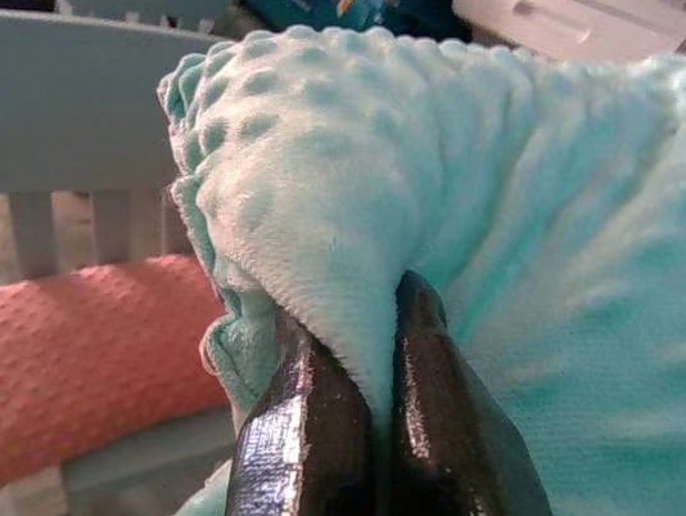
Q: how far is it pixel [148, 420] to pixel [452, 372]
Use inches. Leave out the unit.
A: 21.2
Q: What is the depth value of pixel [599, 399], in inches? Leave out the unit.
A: 3.9
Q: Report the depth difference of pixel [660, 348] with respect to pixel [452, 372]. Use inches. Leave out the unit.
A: 1.5
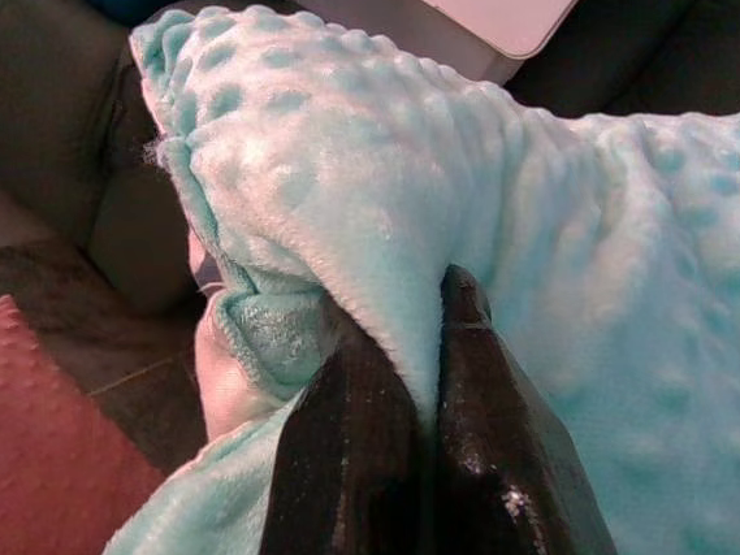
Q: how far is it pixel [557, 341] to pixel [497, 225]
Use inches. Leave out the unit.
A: 1.1
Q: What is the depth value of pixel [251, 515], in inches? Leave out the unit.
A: 3.0
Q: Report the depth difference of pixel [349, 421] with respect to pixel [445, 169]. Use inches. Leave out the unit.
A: -1.7
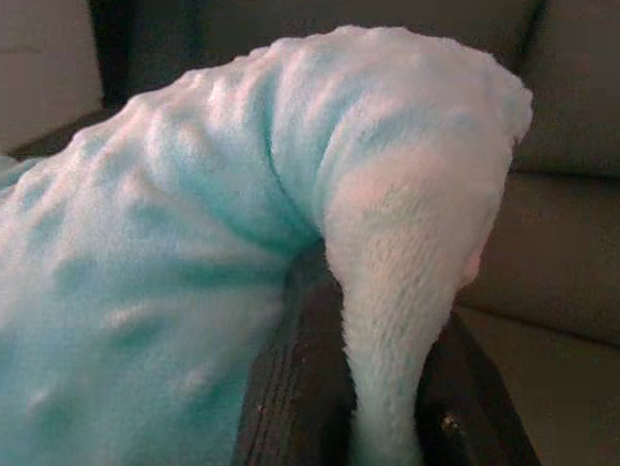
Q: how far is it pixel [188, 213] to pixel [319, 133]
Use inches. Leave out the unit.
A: 1.3
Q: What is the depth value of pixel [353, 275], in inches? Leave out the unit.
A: 2.6
